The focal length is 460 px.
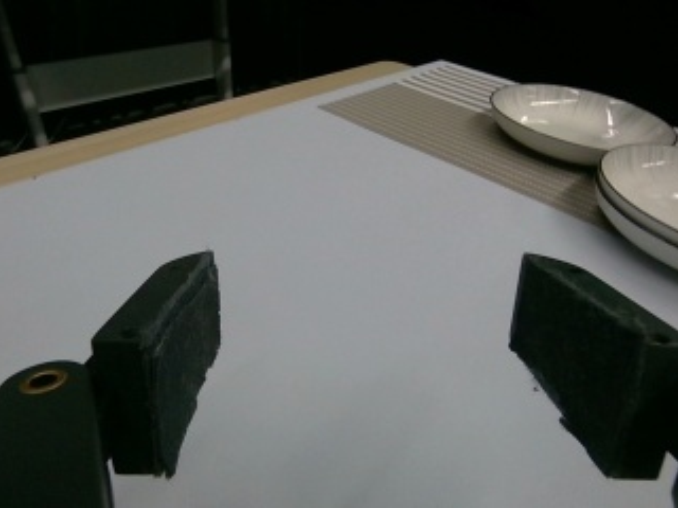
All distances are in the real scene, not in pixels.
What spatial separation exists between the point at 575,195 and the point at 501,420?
25.9cm

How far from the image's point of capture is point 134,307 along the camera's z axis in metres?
0.073

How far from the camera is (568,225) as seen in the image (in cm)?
36.6

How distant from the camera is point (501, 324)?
27.2 cm

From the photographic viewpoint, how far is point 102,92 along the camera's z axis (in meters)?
1.618

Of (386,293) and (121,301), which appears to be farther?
(386,293)

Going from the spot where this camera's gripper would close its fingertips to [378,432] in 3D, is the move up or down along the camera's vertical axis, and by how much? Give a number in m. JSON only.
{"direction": "down", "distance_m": 0.074}

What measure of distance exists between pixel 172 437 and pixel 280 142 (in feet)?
1.293

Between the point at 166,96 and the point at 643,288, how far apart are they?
7.041ft

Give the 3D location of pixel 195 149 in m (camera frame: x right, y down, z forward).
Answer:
(-0.131, -0.096, 0.417)

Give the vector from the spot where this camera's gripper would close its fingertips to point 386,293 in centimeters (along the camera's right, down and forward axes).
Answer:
(2.3, 1.7, 17.1)

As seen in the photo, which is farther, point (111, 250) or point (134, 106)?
point (134, 106)

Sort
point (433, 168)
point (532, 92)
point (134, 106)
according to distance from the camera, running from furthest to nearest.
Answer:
point (134, 106)
point (532, 92)
point (433, 168)

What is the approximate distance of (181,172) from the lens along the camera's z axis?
381mm

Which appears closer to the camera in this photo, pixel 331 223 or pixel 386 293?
pixel 386 293

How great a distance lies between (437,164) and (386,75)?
279 mm

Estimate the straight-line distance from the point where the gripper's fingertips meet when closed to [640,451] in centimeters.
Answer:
6.3

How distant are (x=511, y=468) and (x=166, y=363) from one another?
183 mm

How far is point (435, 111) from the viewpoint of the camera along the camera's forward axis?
54.2 centimetres

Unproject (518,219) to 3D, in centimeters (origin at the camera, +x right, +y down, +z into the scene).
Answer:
(14.1, -2.8, 36.6)

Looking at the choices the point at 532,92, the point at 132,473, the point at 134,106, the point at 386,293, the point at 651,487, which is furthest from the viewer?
the point at 134,106

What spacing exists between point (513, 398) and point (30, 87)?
168.9 centimetres

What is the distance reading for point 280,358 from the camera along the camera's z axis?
0.239m

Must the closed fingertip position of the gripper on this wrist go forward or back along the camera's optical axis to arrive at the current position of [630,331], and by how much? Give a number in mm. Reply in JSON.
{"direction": "back", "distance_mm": 43}

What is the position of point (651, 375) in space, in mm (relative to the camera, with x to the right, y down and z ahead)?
(46, 18, 69)

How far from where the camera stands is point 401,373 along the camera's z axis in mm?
238

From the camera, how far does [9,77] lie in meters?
1.334
